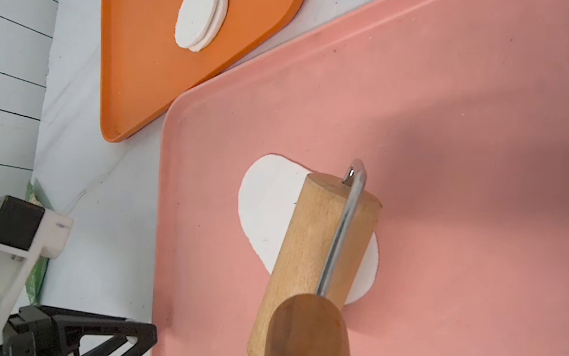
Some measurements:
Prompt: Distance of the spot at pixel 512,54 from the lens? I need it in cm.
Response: ~19.8 centimeters

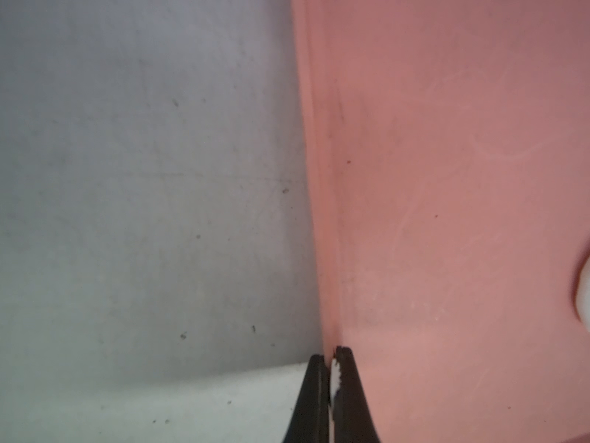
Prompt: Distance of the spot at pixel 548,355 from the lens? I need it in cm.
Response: ~11.3 centimeters

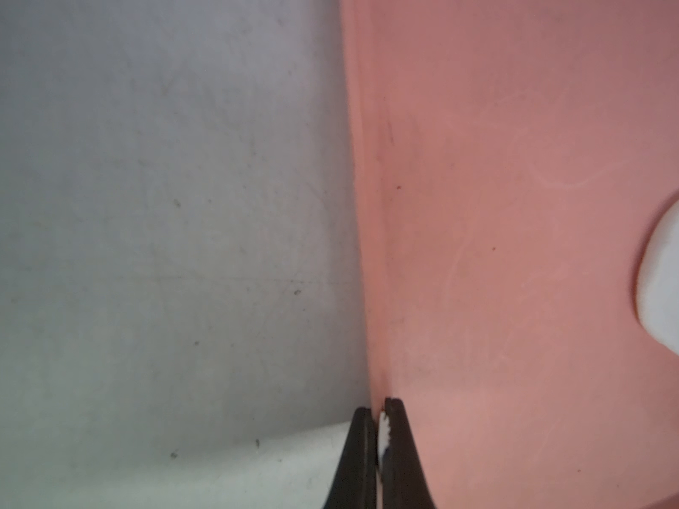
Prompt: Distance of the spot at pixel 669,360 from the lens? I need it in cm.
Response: ~12.3 centimeters

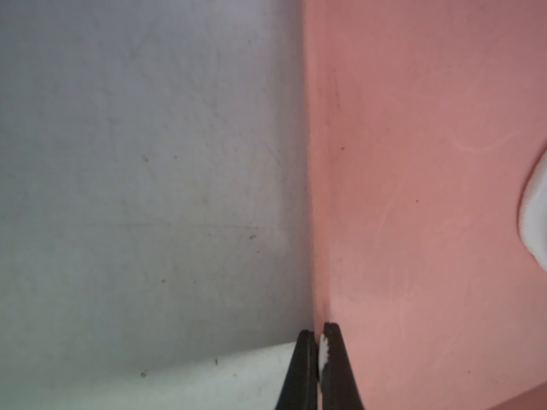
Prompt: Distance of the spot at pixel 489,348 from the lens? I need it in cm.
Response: ~12.1 centimeters

